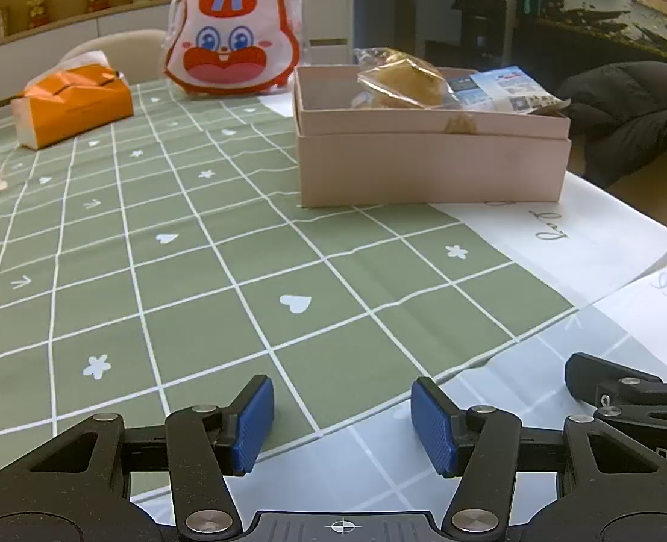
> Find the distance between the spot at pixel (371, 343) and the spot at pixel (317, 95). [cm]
around 30.8 centimeters
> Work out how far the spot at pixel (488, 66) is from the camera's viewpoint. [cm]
around 213.6 centimeters
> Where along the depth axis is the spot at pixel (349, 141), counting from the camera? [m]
around 0.282 meters
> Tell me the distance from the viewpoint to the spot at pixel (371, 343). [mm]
around 194 millimeters
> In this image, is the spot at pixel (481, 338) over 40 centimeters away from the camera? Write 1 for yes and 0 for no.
0
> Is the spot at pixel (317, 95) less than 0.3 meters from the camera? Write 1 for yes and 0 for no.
0
